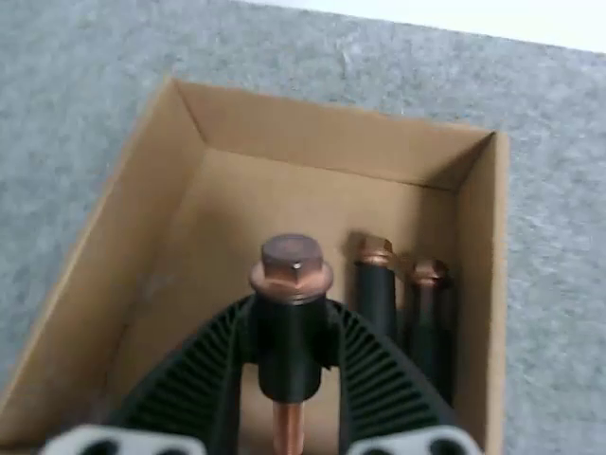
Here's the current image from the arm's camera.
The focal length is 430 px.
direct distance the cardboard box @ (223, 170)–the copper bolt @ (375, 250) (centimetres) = 10
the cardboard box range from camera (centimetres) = 23
